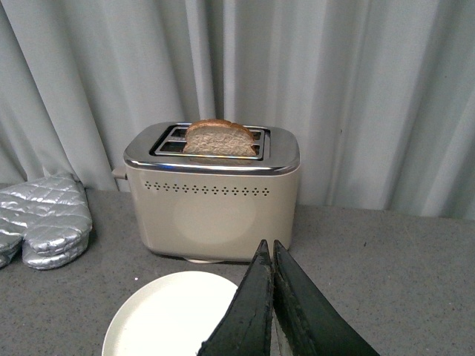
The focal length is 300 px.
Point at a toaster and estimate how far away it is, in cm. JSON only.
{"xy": [205, 208], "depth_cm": 41.3}
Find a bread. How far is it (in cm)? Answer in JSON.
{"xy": [213, 136], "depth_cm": 39.2}
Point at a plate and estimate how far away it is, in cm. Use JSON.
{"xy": [174, 313], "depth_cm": 39.9}
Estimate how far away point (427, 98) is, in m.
0.510
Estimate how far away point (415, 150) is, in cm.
55.9
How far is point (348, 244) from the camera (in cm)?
51.4
